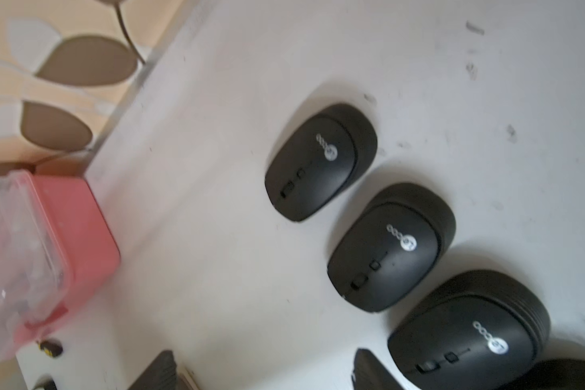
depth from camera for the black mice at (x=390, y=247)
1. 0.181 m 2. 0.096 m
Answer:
1. 0.181 m
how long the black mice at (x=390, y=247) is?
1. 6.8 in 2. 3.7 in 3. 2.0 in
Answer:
2. 3.7 in
